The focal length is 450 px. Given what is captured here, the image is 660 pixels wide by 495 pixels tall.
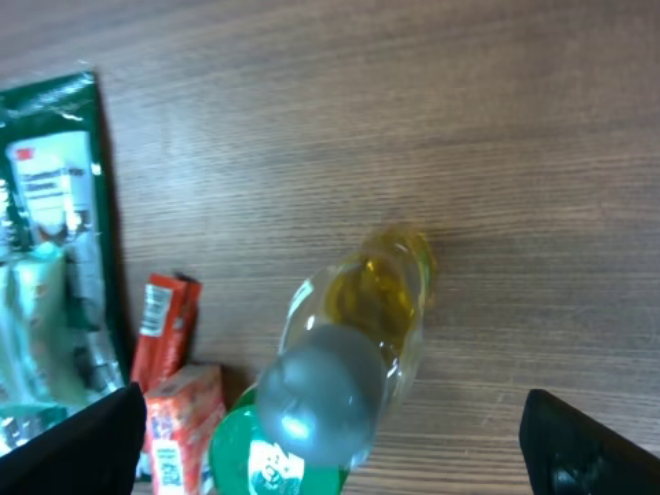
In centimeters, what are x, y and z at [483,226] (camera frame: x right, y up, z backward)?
(8.4, 1.2, -24.4)

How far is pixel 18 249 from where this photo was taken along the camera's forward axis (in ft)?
1.033

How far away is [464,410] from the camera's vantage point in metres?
0.261

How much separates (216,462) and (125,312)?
147mm

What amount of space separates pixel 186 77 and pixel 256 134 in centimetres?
5.9

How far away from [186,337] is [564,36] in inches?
11.11

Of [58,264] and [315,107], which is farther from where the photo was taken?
[58,264]

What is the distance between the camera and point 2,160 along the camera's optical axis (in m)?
0.308

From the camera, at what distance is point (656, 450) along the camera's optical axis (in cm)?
23.7

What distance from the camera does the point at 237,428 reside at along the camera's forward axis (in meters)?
0.204

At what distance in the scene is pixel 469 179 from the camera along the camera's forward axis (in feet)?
0.796

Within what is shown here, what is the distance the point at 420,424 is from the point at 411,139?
16.9cm

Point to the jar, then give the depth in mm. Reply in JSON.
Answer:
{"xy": [268, 461], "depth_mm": 200}

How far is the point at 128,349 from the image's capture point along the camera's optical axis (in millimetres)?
315

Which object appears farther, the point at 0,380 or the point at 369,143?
the point at 0,380

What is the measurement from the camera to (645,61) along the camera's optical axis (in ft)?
0.702

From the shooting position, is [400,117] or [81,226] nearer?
[400,117]

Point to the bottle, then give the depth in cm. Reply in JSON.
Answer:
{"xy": [365, 330], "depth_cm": 12.7}

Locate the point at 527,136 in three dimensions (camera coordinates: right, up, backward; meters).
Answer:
(0.104, 0.058, -0.232)
